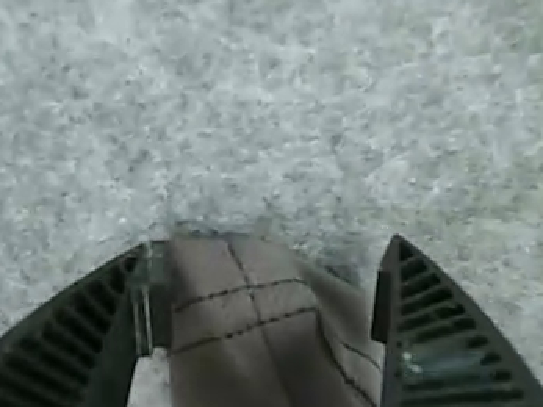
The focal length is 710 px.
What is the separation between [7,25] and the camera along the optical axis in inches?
4.43

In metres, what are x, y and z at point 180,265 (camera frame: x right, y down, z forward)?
(-0.016, 0.011, 0.129)

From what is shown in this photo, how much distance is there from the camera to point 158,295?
119mm

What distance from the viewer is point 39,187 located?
12.7 centimetres

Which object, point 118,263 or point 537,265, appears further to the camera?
point 537,265

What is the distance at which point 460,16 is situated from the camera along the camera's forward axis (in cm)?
12.0

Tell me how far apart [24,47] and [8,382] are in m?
0.06

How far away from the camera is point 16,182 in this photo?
126mm

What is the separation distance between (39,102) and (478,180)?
3.15 inches

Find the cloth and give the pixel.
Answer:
(257, 357)

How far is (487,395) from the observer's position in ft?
0.31

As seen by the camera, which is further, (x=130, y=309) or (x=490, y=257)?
(x=490, y=257)

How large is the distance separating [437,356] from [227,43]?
0.06 meters

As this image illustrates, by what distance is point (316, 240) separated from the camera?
137 millimetres

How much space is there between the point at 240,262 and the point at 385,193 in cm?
3.0

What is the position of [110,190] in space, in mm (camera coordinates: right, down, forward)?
(-29, -2, 129)

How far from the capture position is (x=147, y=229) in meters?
0.13

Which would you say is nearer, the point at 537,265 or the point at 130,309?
the point at 130,309
